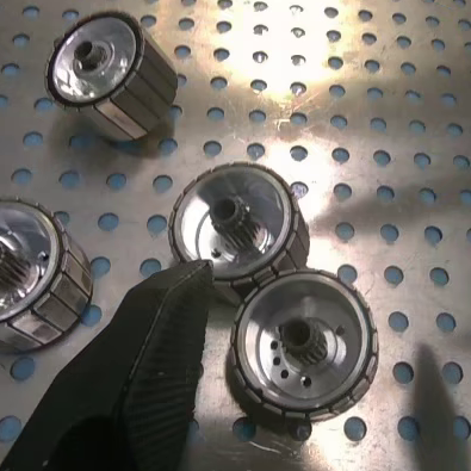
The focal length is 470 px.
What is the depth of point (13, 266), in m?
0.113
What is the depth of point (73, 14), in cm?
18.3
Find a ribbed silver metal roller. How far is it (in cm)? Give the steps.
Location: (107, 73)
Opposite edges: (67, 31), (159, 123)
Size in the image = √((159 − 67)² + (123 − 31)²) = 130 px
Real size ≈ 4.0 cm
Depth = focal length × real size / size in the image = 470 × 4.0 / 130 = 14.5 cm
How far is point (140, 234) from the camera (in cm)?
14.4
